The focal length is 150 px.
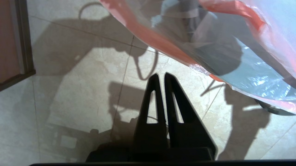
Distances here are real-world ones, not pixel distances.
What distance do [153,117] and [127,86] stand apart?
0.513 feet

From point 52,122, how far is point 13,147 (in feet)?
0.936

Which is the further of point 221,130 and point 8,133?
point 8,133

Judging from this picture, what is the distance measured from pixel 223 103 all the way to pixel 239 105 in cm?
5.4

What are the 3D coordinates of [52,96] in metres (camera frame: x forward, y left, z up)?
(0.545, 0.347, -0.041)

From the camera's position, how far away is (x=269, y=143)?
56.8 cm

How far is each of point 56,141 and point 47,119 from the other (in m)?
0.124

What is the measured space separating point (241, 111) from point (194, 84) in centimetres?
20.4

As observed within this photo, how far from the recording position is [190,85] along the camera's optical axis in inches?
19.08

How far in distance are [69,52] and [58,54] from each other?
0.039 m

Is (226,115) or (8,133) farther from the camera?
(8,133)

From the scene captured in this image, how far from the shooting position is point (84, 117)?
1.908 feet

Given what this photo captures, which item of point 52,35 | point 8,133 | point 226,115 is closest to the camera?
point 52,35

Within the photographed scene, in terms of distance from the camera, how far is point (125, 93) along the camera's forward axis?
0.518 metres

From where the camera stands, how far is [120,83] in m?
0.500

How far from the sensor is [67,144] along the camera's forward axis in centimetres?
65.4

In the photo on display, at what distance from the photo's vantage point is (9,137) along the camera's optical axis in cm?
66.2

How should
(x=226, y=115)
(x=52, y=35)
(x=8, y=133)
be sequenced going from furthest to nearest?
(x=8, y=133) > (x=226, y=115) > (x=52, y=35)

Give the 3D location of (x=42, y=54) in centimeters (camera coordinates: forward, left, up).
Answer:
(47.4, 33.2, 9.6)

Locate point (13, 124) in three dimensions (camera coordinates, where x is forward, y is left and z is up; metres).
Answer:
(0.624, 0.561, -0.164)

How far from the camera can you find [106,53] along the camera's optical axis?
1.495 feet

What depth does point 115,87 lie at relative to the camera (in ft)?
1.670

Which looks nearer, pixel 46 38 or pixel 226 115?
pixel 46 38
